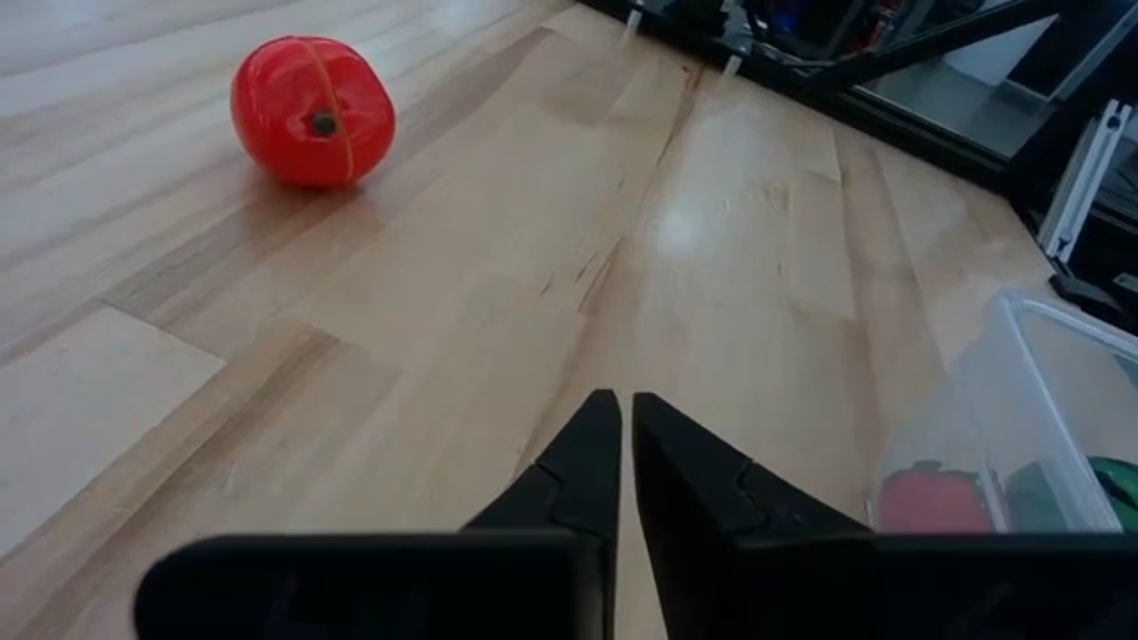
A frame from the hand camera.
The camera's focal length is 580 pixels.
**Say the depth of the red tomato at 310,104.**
It's 21.1 centimeters away.

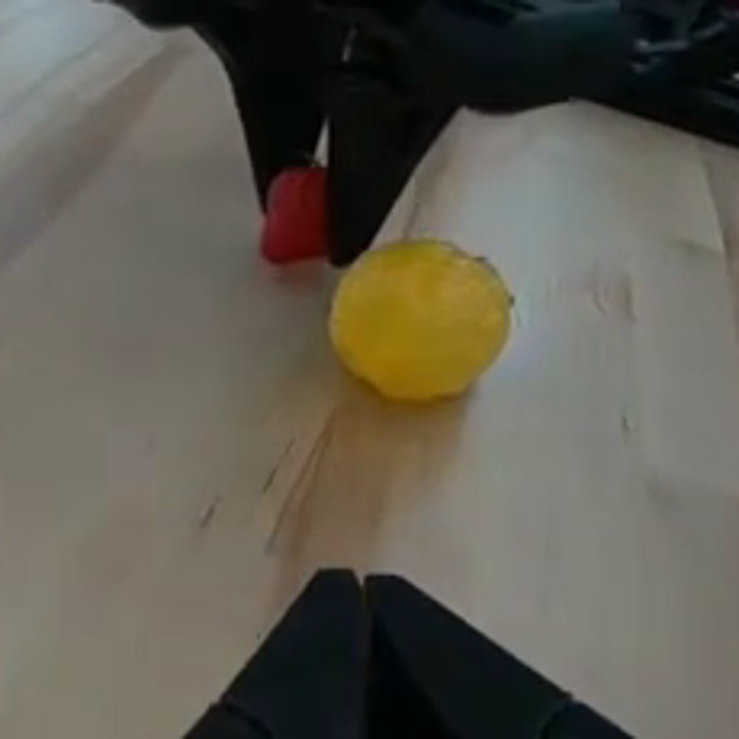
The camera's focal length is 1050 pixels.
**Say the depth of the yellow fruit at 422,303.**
It's 28.4 centimeters away.

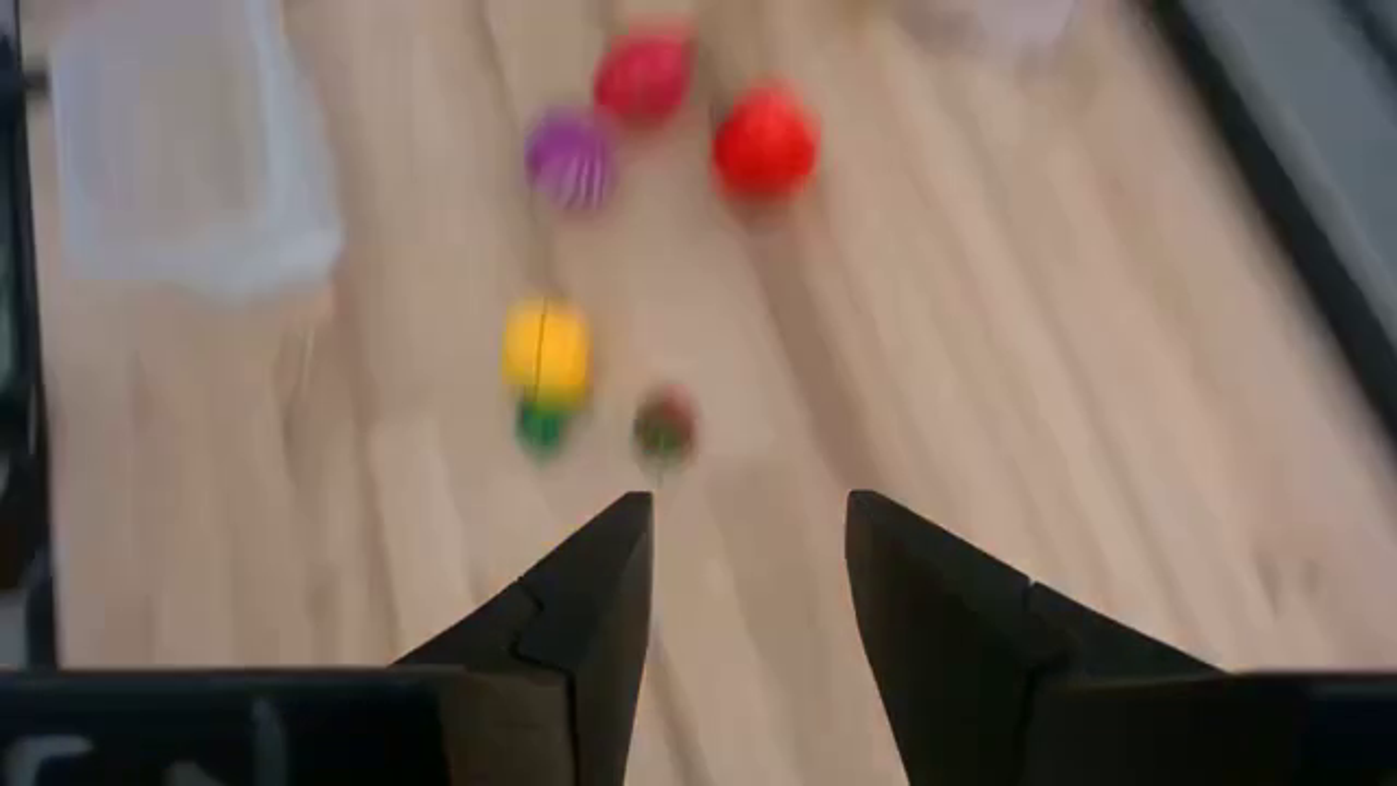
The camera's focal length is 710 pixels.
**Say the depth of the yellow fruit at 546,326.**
It's 37.3 centimeters away.

